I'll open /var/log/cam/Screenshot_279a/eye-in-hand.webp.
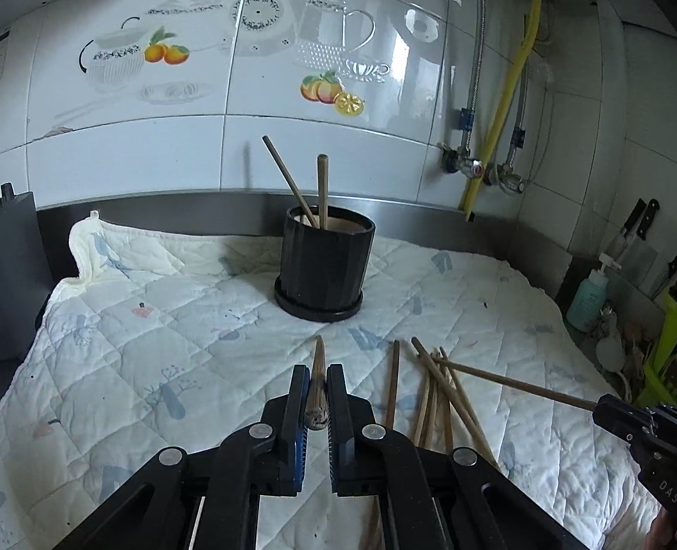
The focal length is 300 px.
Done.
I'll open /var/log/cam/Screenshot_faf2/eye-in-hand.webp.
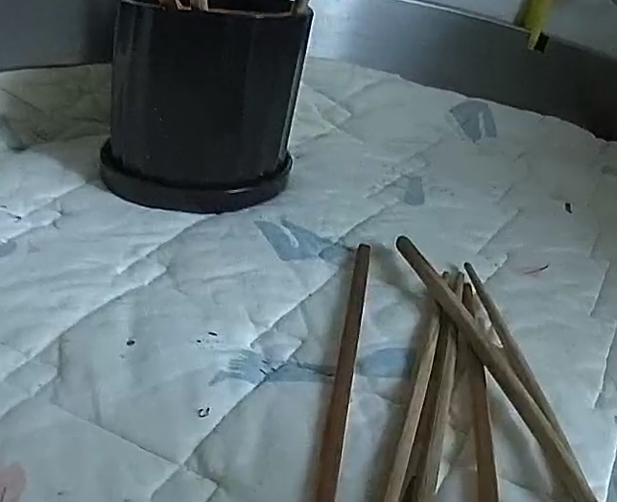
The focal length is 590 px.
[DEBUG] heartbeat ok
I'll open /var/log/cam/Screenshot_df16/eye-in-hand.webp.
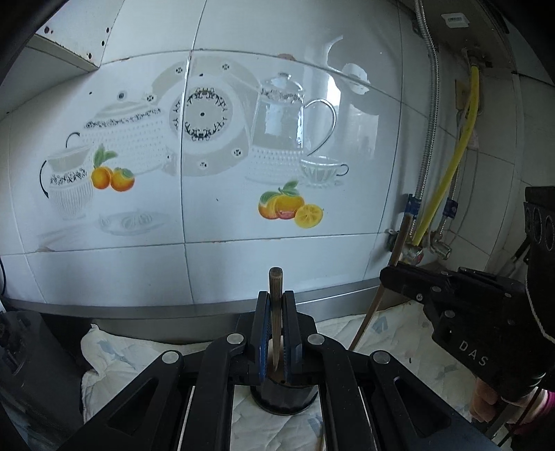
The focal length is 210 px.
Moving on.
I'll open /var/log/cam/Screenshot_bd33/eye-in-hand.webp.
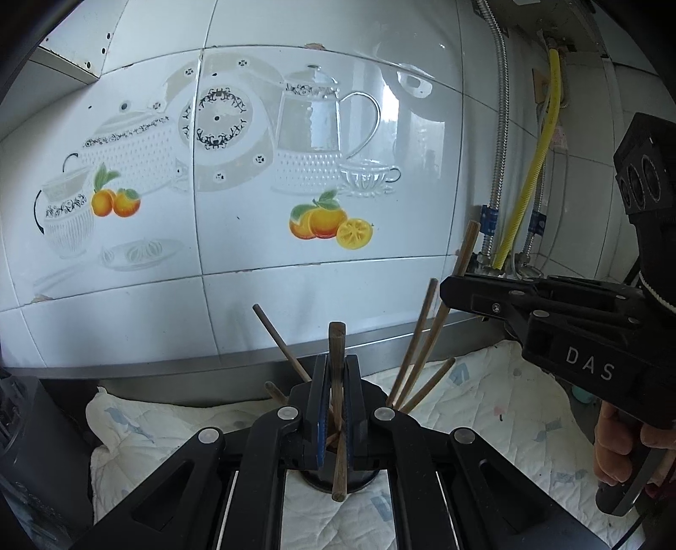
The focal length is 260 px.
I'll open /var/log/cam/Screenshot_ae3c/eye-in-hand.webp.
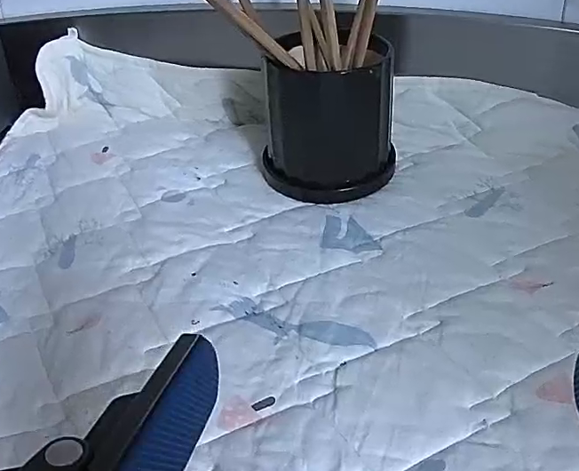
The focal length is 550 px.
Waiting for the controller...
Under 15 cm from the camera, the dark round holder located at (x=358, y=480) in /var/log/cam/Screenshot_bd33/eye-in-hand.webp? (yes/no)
No

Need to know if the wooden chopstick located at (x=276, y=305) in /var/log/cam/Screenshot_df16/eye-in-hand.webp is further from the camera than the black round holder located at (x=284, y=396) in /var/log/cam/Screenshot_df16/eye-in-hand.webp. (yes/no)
No

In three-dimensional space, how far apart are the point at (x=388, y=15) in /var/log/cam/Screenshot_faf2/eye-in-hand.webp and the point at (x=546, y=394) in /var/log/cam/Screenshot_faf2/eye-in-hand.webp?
I'd say 33.4 cm.

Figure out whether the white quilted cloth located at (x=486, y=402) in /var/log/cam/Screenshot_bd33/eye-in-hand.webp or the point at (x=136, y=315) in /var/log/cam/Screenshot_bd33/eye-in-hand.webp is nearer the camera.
That would be the point at (x=136, y=315) in /var/log/cam/Screenshot_bd33/eye-in-hand.webp.

